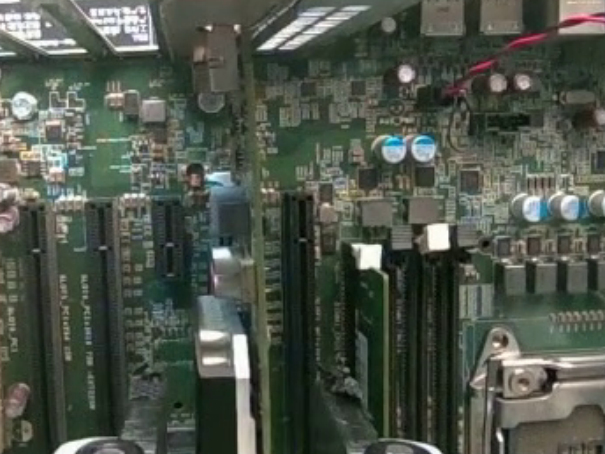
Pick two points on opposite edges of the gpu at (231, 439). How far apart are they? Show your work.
True span ~ 1.2 cm
Edge pixels: (197, 439), (254, 439)
Apparent span = 254 - 197 = 57 px
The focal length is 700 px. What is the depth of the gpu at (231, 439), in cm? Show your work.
Distance = focal length * true span / apparent span = 700 * 1.2 / 57 = 14.7 cm
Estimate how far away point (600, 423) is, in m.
0.231
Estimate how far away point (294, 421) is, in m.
0.226
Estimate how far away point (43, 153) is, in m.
0.218
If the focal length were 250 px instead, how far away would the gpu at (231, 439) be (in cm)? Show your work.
Distance = focal length * true span / apparent span = 250 * 1.2 / 57 = 5.3 cm
